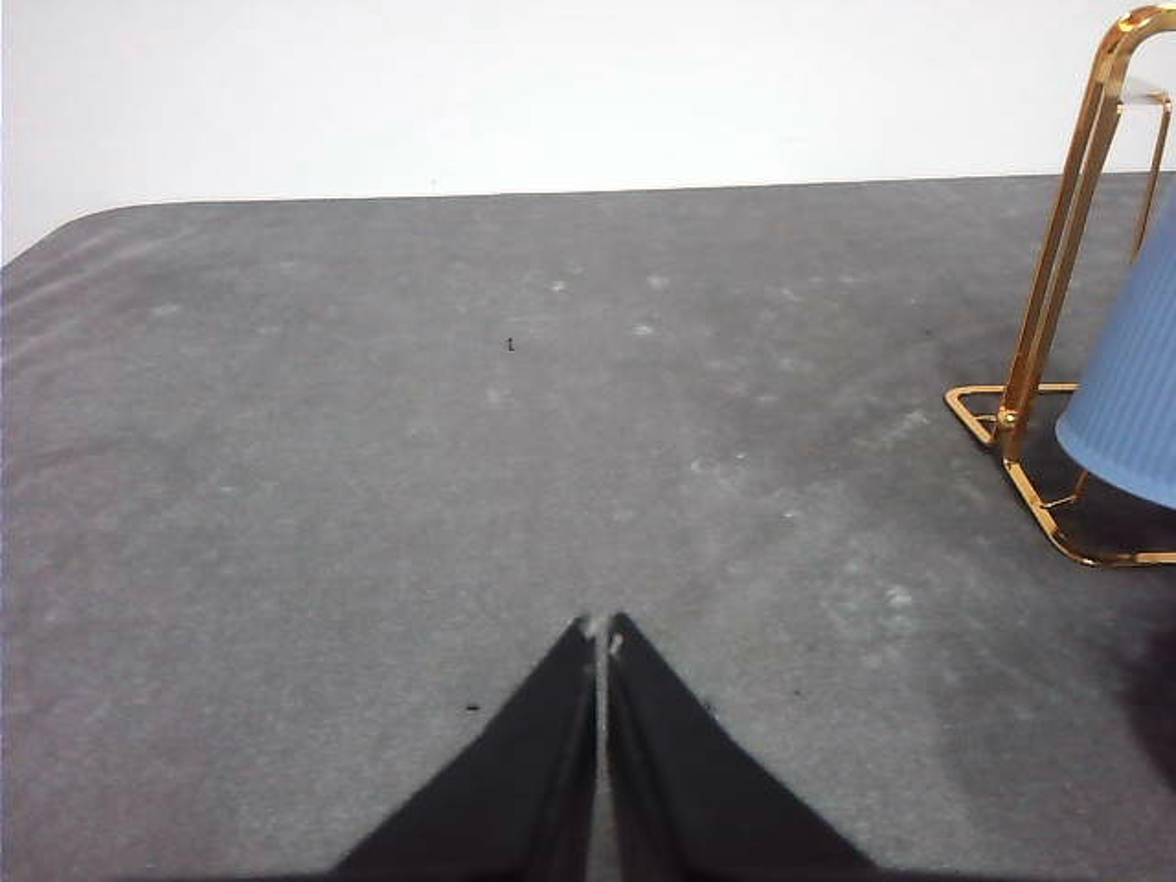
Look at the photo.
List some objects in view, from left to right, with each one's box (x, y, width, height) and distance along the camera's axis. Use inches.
gold metal stand: [944, 4, 232, 562], 11.3 in
blue ribbed lampshade: [1057, 187, 119, 320], 10.8 in

